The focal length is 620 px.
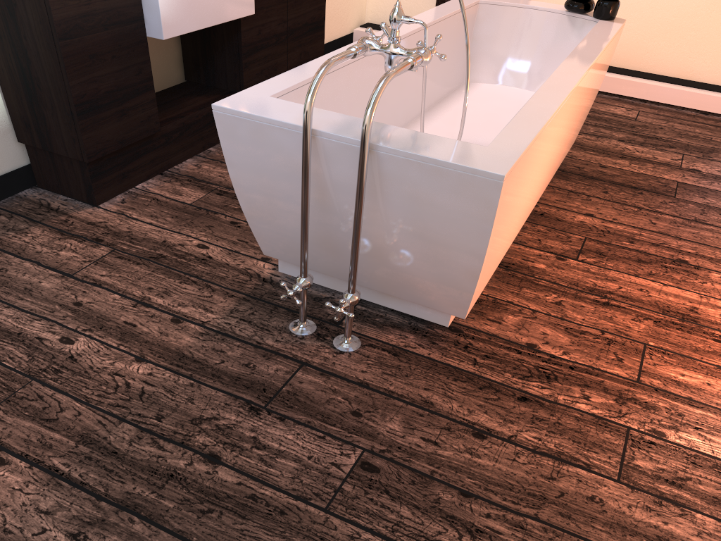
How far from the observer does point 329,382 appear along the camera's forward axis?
70.5 inches

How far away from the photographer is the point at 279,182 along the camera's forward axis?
1753 millimetres

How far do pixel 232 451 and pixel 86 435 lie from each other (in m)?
0.37

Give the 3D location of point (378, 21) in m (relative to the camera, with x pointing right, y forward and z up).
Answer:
(0.14, 4.87, 2.14)

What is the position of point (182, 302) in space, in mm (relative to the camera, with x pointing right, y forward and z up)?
(-583, 2039, -23)

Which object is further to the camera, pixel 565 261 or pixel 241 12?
pixel 241 12

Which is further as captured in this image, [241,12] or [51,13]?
[241,12]

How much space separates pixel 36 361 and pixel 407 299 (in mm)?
1099

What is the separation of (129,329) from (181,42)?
1836 millimetres

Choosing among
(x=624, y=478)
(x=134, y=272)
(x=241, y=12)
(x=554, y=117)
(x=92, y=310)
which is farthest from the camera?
(x=241, y=12)

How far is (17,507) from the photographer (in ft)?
4.63

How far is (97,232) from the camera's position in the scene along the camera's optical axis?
7.71ft

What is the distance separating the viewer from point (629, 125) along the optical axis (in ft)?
12.3

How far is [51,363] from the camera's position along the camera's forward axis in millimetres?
1774

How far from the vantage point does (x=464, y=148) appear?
59.6 inches

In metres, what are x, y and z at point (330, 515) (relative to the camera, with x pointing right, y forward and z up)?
(-0.07, 1.45, -0.51)

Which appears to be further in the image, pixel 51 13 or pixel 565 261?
pixel 565 261

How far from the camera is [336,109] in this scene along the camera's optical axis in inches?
83.1

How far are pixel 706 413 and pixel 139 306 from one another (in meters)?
1.75

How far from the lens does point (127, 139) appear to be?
98.8 inches

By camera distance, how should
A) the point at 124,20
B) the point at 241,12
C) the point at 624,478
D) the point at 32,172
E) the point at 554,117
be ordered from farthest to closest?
the point at 241,12 > the point at 32,172 > the point at 124,20 > the point at 554,117 > the point at 624,478

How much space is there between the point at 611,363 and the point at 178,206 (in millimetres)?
1748

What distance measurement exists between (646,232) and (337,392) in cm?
165
